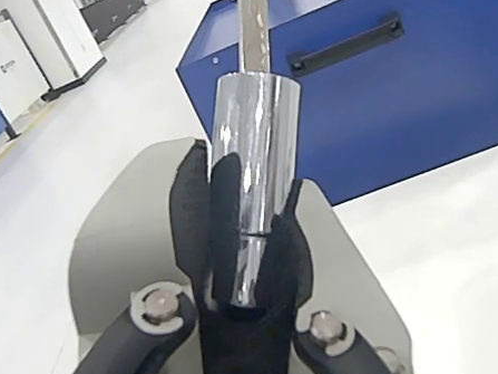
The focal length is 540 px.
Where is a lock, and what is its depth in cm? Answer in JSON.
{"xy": [257, 152], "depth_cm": 11.4}
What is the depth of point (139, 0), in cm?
766.2
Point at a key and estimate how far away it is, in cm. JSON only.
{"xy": [252, 17], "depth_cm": 13.0}
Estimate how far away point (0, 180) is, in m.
4.170
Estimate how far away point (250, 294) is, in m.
0.108
